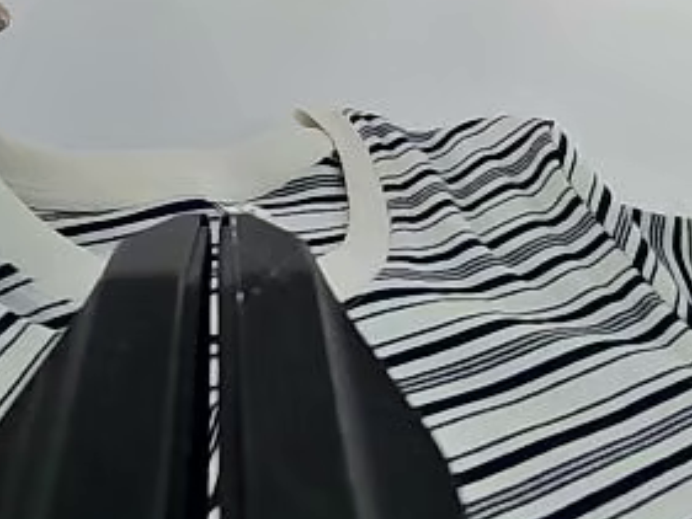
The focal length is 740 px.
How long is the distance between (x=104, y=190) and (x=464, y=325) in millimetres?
127

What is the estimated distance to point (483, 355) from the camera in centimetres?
24.1

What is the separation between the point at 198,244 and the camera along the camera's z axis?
0.280 feet

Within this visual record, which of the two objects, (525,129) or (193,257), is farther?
(525,129)

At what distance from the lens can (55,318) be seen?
0.189 meters

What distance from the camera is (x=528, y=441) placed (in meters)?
0.222

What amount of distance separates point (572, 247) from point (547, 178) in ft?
0.143

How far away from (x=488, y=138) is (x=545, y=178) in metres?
0.033

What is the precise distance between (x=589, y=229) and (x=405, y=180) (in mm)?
76

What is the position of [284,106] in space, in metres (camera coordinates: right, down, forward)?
(-0.028, -0.069, 0.333)

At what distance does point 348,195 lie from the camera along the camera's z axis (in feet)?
0.934

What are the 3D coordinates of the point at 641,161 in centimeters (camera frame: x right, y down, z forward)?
(15.4, -5.3, 41.9)

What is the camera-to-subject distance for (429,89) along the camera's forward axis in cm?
40.5

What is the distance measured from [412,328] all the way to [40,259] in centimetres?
11.5

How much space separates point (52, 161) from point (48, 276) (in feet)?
0.190

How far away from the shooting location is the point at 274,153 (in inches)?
11.42

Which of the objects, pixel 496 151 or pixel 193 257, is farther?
pixel 496 151

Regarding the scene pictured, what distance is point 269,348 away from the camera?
70 millimetres

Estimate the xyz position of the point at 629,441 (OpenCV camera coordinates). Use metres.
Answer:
(0.080, 0.052, 0.236)

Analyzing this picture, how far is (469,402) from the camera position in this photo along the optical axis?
0.224 m
